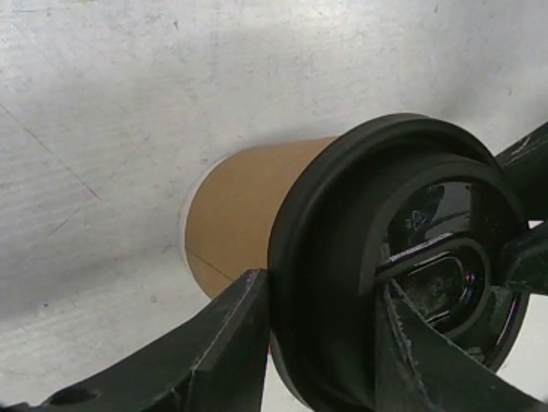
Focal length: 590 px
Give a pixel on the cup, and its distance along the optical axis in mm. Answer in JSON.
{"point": [245, 214], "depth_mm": 188}
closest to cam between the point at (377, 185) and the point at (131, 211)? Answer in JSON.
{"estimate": "point at (377, 185)"}
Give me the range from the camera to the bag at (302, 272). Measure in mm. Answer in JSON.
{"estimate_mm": null}
